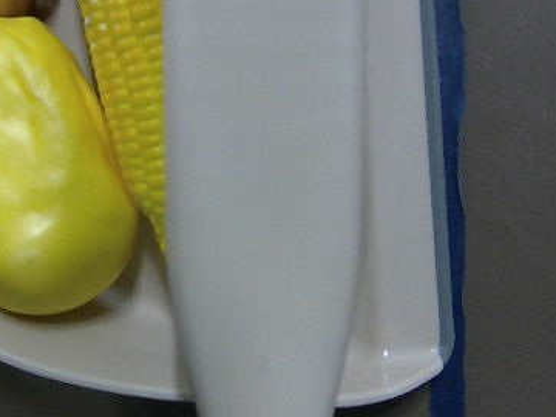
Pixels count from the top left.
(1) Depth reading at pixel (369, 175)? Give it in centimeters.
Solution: 22.6
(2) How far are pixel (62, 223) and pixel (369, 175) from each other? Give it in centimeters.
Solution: 9.5
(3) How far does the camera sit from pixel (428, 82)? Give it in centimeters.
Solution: 22.1
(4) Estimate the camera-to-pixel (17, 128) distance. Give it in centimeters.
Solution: 19.4
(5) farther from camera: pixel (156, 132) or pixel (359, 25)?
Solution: pixel (156, 132)
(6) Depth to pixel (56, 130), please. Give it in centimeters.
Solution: 19.6
